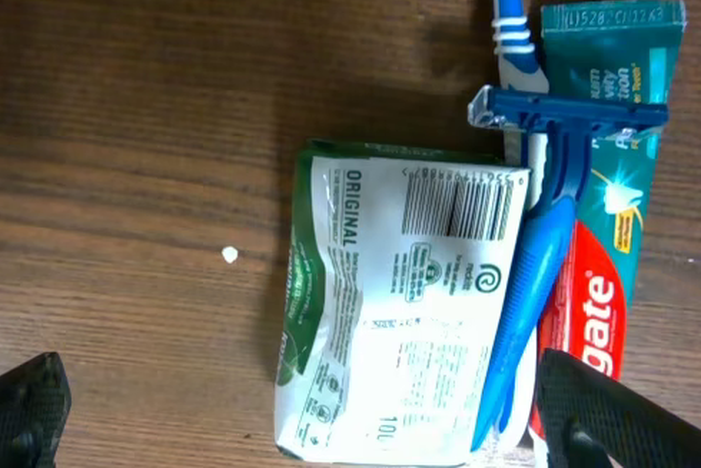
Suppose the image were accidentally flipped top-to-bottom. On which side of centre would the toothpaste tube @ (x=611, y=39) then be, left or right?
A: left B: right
B: right
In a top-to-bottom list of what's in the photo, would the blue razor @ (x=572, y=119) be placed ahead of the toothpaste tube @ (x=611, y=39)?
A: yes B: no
B: no
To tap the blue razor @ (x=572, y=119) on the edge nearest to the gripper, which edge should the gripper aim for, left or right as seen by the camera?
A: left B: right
A: left
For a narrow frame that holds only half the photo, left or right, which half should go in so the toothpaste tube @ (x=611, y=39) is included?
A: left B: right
B: right
